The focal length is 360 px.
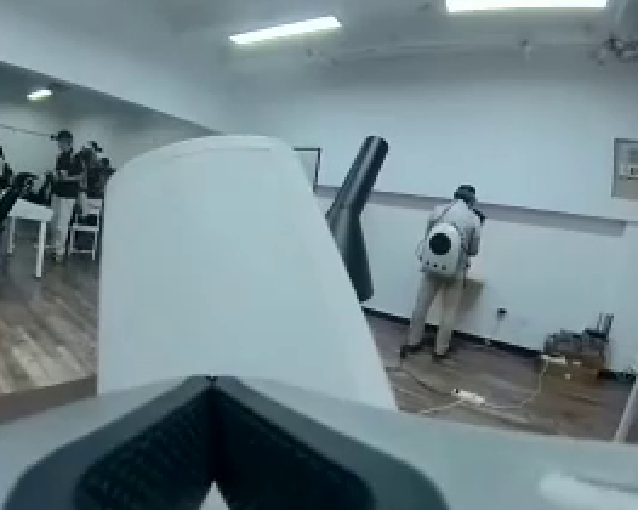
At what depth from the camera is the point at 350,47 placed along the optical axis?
3840mm

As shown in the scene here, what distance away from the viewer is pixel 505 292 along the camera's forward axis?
3.700 meters

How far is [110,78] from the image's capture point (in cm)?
330.1

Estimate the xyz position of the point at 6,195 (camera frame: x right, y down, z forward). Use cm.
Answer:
(-227.7, -38.1, 202.7)

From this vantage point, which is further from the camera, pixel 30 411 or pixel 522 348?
pixel 522 348

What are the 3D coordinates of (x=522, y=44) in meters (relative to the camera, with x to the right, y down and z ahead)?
(2.170, -1.977, 3.322)

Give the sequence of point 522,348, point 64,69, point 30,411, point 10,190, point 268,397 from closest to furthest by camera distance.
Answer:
point 268,397
point 30,411
point 10,190
point 64,69
point 522,348

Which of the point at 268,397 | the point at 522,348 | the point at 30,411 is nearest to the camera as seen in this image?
the point at 268,397

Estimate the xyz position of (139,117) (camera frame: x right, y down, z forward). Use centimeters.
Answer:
(-245.9, -192.2, 445.2)

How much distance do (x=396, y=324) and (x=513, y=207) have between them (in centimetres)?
165.8

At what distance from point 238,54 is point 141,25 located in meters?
1.494

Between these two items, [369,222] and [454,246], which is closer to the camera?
[454,246]

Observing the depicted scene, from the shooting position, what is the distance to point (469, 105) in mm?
3635

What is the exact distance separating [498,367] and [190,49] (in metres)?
4.877

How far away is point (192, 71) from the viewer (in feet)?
13.702

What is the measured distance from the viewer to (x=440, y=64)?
12.103 feet

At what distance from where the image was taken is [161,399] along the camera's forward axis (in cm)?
9.1

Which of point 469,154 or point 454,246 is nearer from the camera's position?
point 454,246

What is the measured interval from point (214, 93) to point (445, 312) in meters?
3.899

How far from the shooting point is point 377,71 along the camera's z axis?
13.023ft

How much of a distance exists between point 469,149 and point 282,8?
2428 millimetres

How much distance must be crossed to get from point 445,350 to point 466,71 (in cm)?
272.3

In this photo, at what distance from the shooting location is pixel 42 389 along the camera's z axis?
493 millimetres
